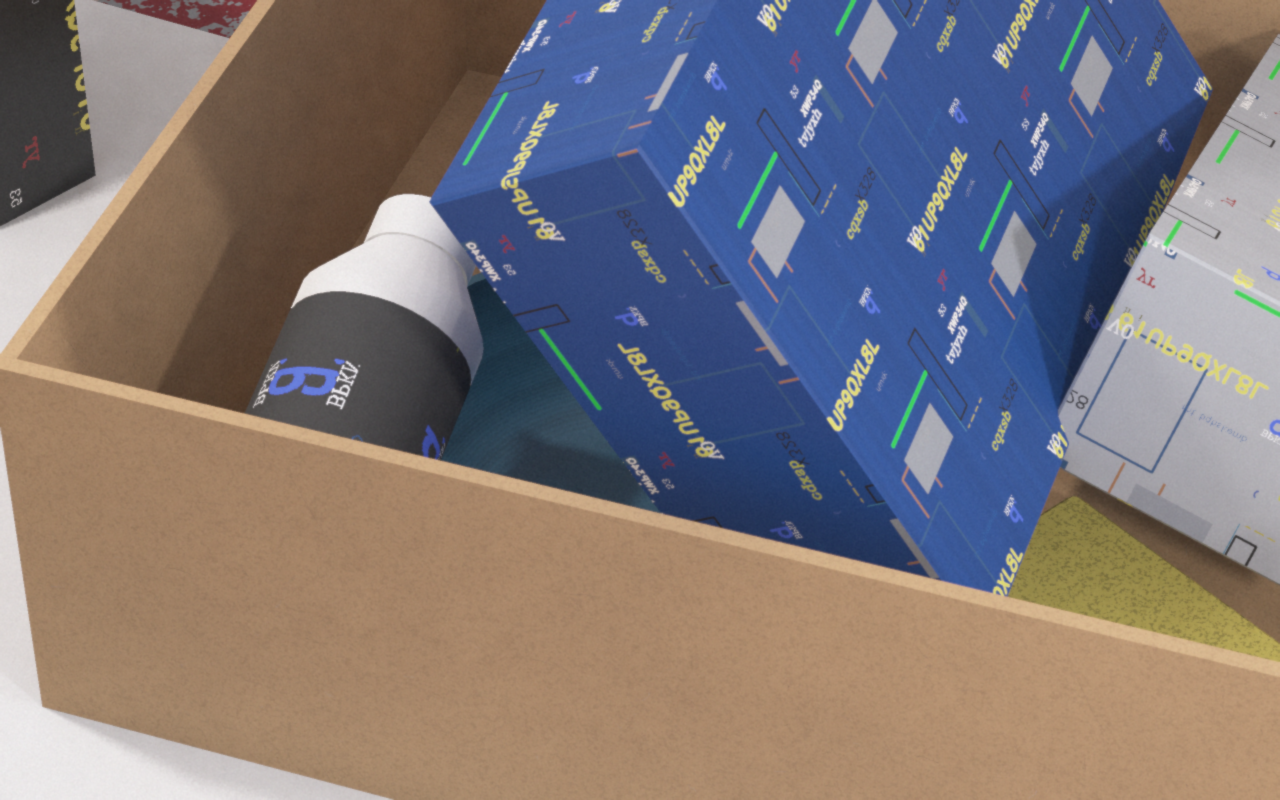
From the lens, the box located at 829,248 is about 967 millimetres away.
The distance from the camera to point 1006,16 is 1049 millimetres.
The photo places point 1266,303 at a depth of 1006 millimetres.
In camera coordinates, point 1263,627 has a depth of 1103 millimetres.
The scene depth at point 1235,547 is 1031 millimetres.
